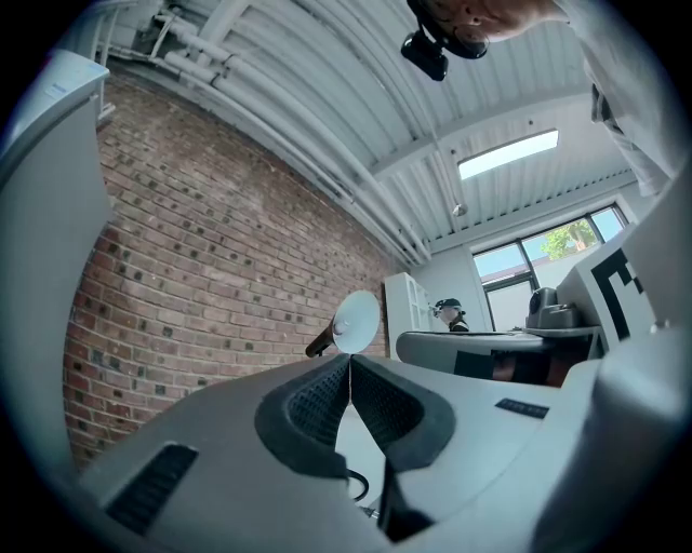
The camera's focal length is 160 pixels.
1. Which is at less depth: the spot at pixel (332,232) or the spot at pixel (386,280)? Answer in JSON.
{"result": "spot at pixel (332,232)"}
2. camera to the spot at pixel (337,240) distance pls
Report lengths in metres. Answer in JSON.
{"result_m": 1.46}
3. Which one is closer to the lens, the spot at pixel (387,329) or the spot at pixel (327,297), in this image? Answer in JSON.
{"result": "spot at pixel (327,297)"}
